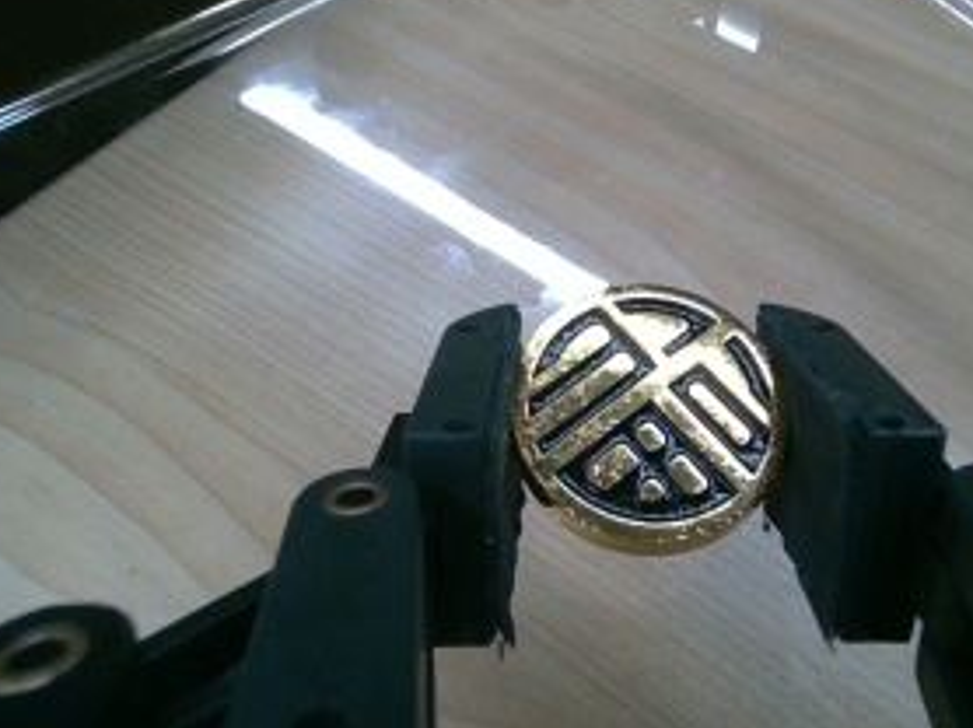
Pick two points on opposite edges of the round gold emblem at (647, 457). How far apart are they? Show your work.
Physical size ≈ 3.1 cm
Endpoints: (647, 288), (647, 551)
Size in the image = 551 − 288 = 263 px
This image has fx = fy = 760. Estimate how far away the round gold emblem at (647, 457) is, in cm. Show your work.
Depth = focal length × physical size / size in the image = 760 × 3.1 / 263 = 9.0 cm
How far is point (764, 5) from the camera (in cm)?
24.3
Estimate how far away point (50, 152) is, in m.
0.188
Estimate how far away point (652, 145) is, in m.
0.210
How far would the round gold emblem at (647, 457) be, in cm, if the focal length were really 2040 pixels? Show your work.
Depth = focal length × physical size / size in the image = 2040 × 3.1 / 263 = 24.0 cm
